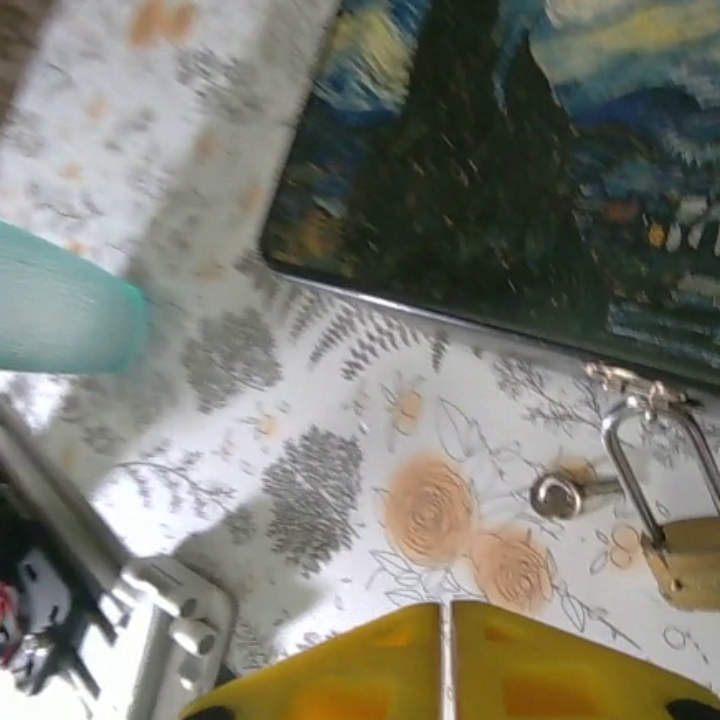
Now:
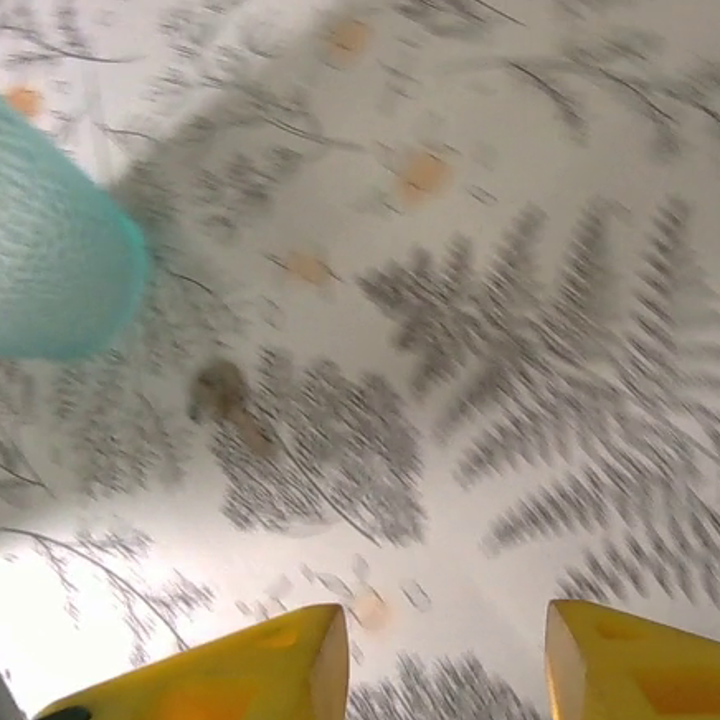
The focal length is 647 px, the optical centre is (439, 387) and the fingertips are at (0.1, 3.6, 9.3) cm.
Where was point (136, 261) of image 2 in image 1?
[137, 305]
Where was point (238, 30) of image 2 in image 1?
[161, 168]
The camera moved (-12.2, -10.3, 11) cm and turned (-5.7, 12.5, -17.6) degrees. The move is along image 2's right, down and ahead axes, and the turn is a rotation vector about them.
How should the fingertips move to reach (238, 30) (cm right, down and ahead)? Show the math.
Same point in image 1: (161, 168)
Lens distortion: small
Without the rotation = (161, 168) rotated by (5.7, -12.5, 17.6) degrees = (65, -50)
Parallax in x = 65 - 238 = -173 px
Pixels from centre = 65 - 439 = -374 px
Depth = (focal length * move right - pixels from centre * move ahead) / parallax = (647 * (-12.2) - (-374) * 11) / (-173) = (-7893.4 - (-4114)) / (-173) = -3779.4 / (-173) = 21.8 cm
Right of the camera ≈ -6.8 cm
Down from the camera ≈ -12.2 cm
From the fingertips = (right, down, depth) - fingertips = (-6.8, -12.2, 21.8) - (0.1, 3.6, 9.3) = (-6.9, -15.8, 12.5) cm
Would the fingertips close on that exact spot? no
